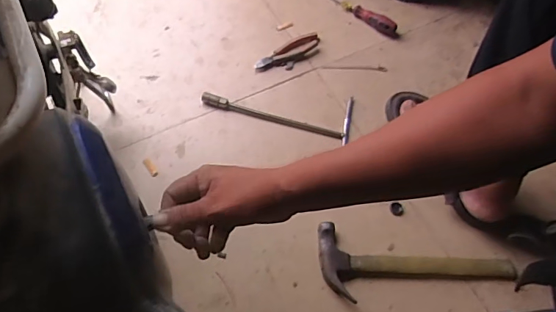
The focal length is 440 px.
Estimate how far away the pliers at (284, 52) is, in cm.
93.6
